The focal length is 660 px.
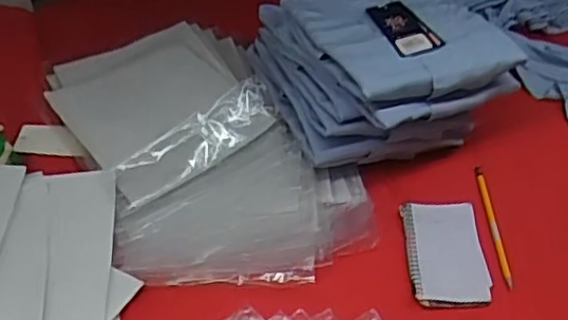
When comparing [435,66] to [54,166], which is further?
[54,166]

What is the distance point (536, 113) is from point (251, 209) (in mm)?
431

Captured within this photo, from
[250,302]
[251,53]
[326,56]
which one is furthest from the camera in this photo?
[251,53]

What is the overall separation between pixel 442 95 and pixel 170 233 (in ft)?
1.122

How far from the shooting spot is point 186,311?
69.5 cm

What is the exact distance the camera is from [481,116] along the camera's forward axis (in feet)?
2.771

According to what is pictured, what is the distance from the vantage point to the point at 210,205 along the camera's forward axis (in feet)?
2.483

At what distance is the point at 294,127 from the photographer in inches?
32.39

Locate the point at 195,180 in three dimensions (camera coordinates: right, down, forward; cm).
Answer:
(-10.4, 2.4, 79.0)

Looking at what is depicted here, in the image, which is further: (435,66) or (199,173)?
(199,173)

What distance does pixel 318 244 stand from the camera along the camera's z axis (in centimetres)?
71.5

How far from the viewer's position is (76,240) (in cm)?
80.4

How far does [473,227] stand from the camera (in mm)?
771

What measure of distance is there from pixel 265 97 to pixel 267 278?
0.244m

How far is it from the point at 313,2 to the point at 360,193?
25.3 centimetres

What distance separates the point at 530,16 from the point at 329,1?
1.233 feet

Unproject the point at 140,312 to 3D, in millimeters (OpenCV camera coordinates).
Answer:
(-150, 160, 697)

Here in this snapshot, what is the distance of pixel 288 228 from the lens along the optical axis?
733 millimetres

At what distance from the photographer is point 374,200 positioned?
77.9 centimetres

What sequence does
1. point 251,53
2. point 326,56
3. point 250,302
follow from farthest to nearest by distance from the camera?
point 251,53 > point 326,56 > point 250,302

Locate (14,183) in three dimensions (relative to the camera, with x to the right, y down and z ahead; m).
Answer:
(-0.319, 0.028, 0.805)

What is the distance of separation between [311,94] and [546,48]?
1.400 ft
